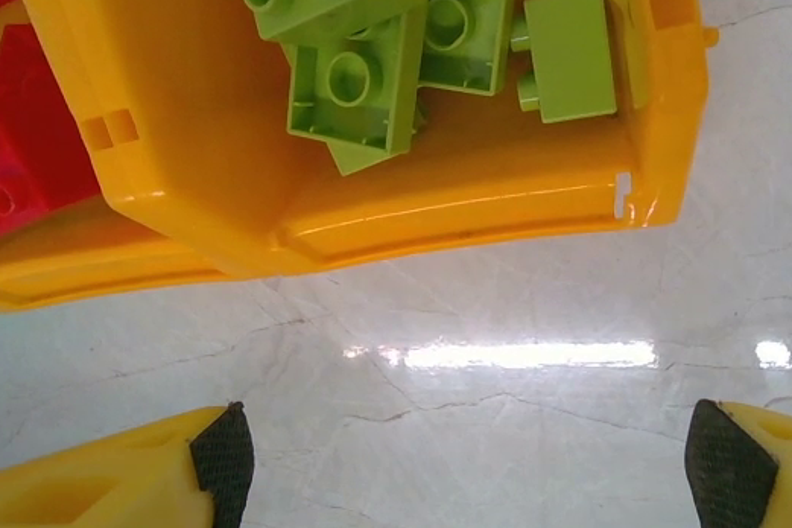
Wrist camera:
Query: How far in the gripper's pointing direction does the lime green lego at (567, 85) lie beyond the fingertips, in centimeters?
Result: About 8.2 centimeters
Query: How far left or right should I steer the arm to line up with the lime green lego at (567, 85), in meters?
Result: 0.026 meters to the right
